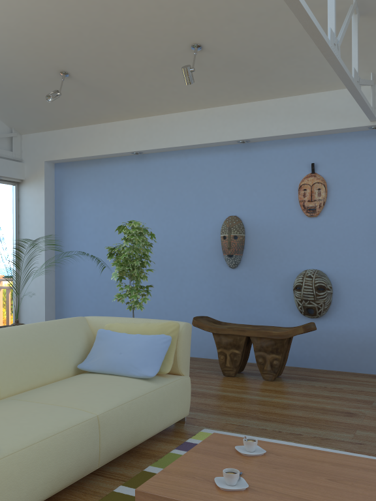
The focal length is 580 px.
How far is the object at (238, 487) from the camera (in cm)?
219.9
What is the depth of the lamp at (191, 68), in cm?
496.1
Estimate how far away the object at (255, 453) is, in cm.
256.8
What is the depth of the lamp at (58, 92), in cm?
566.5
